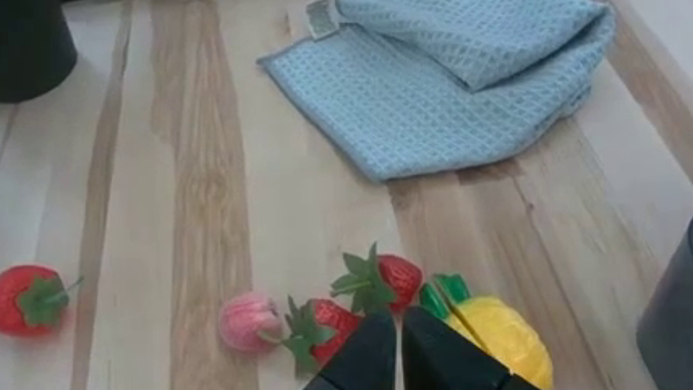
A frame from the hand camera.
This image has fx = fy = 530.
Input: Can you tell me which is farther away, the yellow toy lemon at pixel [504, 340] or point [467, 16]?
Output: point [467, 16]
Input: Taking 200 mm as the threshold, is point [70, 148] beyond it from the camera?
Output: yes
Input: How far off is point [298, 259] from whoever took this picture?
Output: 301 mm
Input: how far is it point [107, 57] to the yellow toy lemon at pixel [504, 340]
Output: 382 mm
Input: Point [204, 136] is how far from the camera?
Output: 369 mm
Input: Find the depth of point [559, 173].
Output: 322 mm
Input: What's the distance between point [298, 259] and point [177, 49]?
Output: 231 mm
